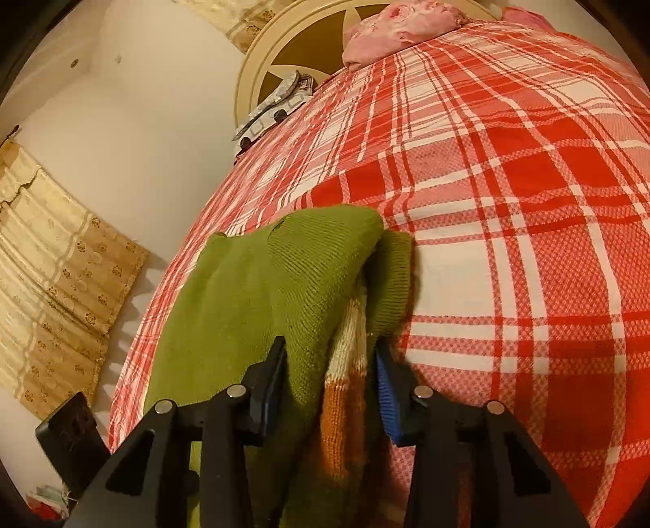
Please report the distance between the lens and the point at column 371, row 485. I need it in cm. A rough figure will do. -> 8 cm.
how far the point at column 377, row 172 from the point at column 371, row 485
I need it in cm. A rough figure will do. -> 20 cm.
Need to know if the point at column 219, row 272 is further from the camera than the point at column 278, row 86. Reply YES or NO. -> NO.
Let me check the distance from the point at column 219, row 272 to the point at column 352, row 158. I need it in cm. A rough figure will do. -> 18 cm.
